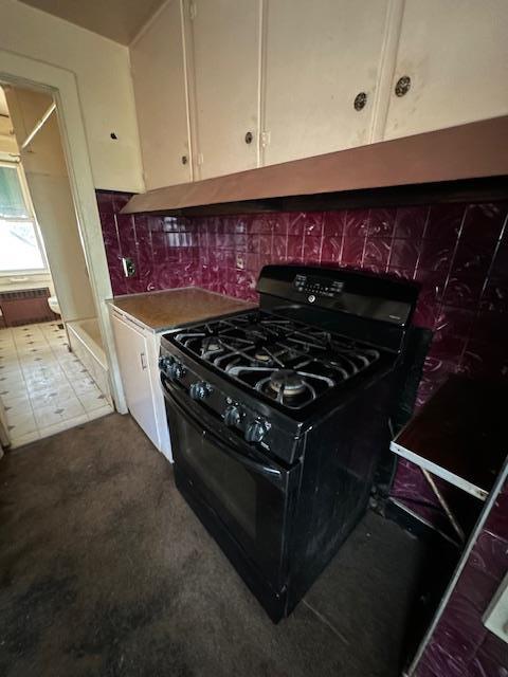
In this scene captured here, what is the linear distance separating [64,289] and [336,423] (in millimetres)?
3422

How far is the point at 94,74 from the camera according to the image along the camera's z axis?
1.53m

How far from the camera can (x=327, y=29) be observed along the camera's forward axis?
0.75 meters

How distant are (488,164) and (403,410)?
0.96 metres

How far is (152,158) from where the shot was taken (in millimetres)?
1624

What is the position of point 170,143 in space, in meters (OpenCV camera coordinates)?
(-0.44, -1.03, 1.43)

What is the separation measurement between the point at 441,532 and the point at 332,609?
608 mm

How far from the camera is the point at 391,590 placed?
1.12 m

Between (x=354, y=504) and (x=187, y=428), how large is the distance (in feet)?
2.60

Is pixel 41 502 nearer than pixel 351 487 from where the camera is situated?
No

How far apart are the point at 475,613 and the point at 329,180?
1.12m

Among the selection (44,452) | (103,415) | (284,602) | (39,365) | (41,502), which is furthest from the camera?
(39,365)

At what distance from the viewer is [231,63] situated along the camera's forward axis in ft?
3.36

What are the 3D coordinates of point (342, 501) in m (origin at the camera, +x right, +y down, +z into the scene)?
(0.34, 0.63, 1.04)

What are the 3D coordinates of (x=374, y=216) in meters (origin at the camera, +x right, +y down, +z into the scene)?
(0.50, -0.51, 1.13)

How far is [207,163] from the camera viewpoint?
1.23 m

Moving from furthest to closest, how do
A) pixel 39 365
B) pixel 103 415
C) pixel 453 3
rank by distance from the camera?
pixel 39 365 > pixel 103 415 > pixel 453 3

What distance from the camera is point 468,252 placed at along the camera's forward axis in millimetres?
945

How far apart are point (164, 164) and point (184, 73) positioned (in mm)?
430

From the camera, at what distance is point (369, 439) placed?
1.05m

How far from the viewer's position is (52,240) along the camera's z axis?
2863mm

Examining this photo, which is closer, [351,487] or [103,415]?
[351,487]

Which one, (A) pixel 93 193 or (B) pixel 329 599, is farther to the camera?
(A) pixel 93 193
